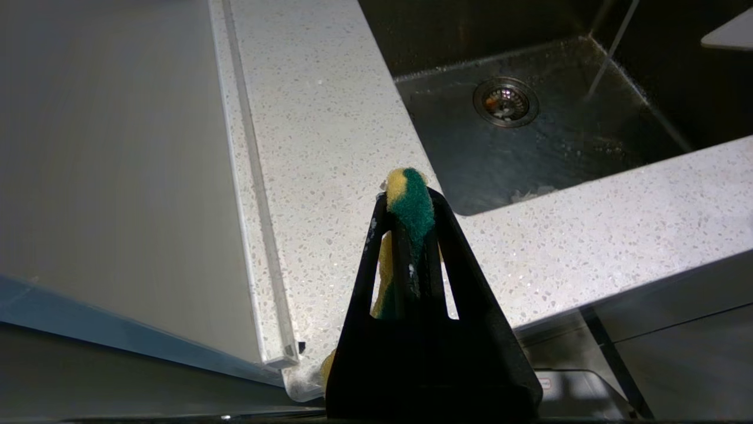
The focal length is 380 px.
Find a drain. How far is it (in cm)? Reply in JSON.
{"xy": [506, 102], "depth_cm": 69.8}
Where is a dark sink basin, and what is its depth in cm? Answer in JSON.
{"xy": [495, 60], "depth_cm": 73.2}
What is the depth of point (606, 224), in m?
0.33
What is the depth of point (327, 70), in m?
0.43
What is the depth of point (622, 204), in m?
0.34
